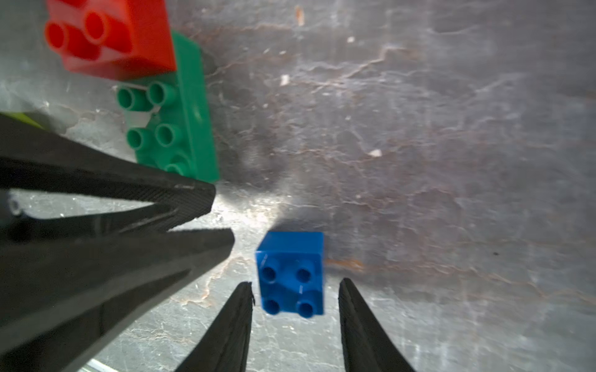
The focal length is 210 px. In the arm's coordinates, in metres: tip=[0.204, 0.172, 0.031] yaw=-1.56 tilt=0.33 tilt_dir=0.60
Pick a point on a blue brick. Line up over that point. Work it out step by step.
Blue brick: pixel (290, 273)
Spot straight below the gripper: (295, 297)
Gap right in the image ≈ -0.003 m
Gap up in the image ≈ 0.010 m
Image right, in the arm's axes = (cos(yaw), sin(yaw)) = (cos(-1.56), sin(-1.56)) = (0.011, -1.000)
Image up, in the arm's axes = (-sin(yaw), cos(yaw)) = (1.000, 0.011)
Move = gap right × image right + gap up × image up = -0.003 × (0.011, -1.000) + 0.010 × (1.000, 0.011) = (0.010, 0.003) m
Target = tip + move = (0.204, 0.172) + (0.010, 0.003) = (0.214, 0.175) m
Length of the move = √(0.010² + 0.003²) = 0.010 m
Lined up before moving (within 0.02 m)? 0.010 < 0.02, so yes
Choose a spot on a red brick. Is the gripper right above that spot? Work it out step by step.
Red brick: pixel (113, 39)
Spot straight below the gripper: (295, 297)
Gap right in the image ≈ -0.056 m
Gap up in the image ≈ 0.097 m
Image right, in the arm's axes = (cos(yaw), sin(yaw)) = (cos(-1.56), sin(-1.56)) = (0.011, -1.000)
Image up, in the arm's axes = (-sin(yaw), cos(yaw)) = (1.000, 0.011)
Move = gap right × image right + gap up × image up = -0.056 × (0.011, -1.000) + 0.097 × (1.000, 0.011) = (0.096, 0.057) m
Target = tip + move = (0.204, 0.172) + (0.096, 0.057) = (0.300, 0.229) m
Length of the move = √(0.096² + 0.057²) = 0.112 m
Lined up (within 0.02 m)? 0.112 ≥ 0.02, so no
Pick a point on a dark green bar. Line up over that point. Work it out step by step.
Dark green bar: pixel (190, 112)
Spot straight below the gripper: (295, 297)
Gap right in the image ≈ -0.048 m
Gap up in the image ≈ 0.078 m
Image right, in the arm's axes = (cos(yaw), sin(yaw)) = (cos(-1.56), sin(-1.56)) = (0.011, -1.000)
Image up, in the arm's axes = (-sin(yaw), cos(yaw)) = (1.000, 0.011)
Move = gap right × image right + gap up × image up = -0.048 × (0.011, -1.000) + 0.078 × (1.000, 0.011) = (0.077, 0.049) m
Target = tip + move = (0.204, 0.172) + (0.077, 0.049) = (0.281, 0.221) m
Length of the move = √(0.077² + 0.049²) = 0.091 m
Lined up before moving (within 0.02 m)? 0.091 ≥ 0.02, so no
